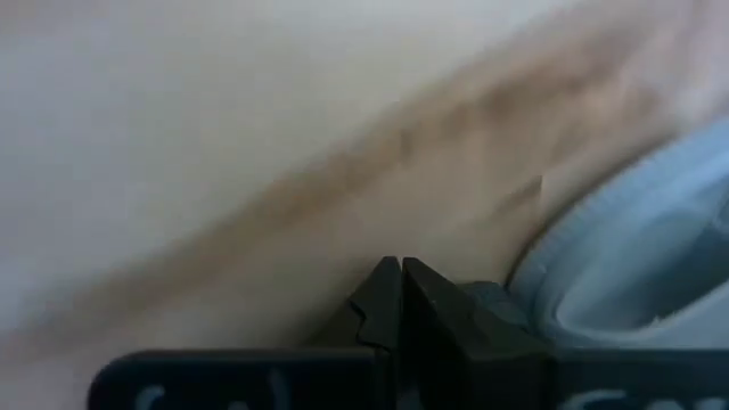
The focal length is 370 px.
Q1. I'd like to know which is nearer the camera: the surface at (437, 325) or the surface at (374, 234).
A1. The surface at (437, 325)

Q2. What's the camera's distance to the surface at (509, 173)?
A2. 4.8 in

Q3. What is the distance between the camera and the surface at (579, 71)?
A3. 4.3 in

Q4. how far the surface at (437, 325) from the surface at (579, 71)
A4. 3.5 in

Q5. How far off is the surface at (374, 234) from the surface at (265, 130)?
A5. 1.8 in

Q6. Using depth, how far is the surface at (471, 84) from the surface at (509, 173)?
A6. 1.6 in

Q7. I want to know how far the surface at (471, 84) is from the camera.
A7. 3.7 in

